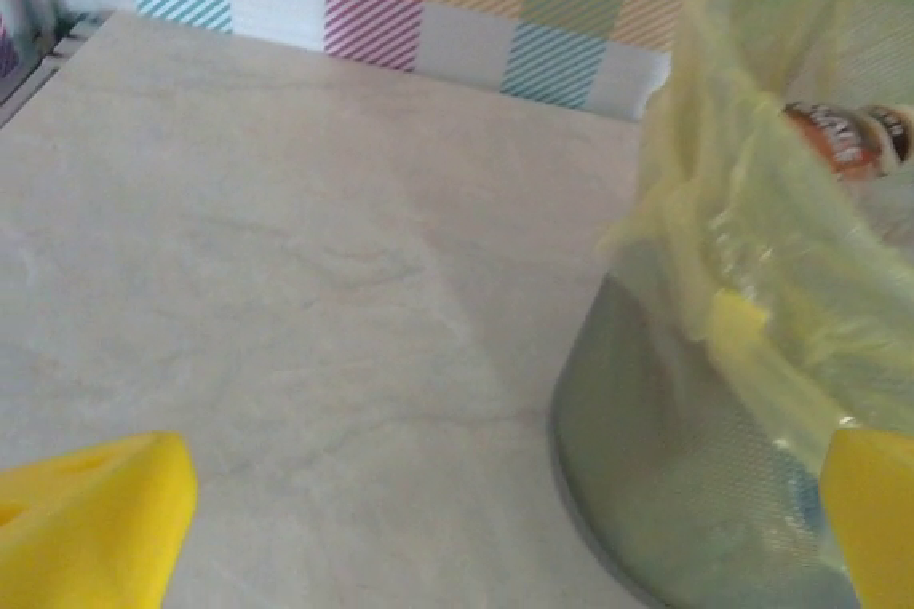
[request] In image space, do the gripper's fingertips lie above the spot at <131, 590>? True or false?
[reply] True
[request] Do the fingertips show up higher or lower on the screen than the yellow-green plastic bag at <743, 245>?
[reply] Lower
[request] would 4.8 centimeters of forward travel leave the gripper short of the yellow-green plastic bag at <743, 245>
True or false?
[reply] True
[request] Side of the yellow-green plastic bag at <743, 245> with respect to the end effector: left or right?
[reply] Right
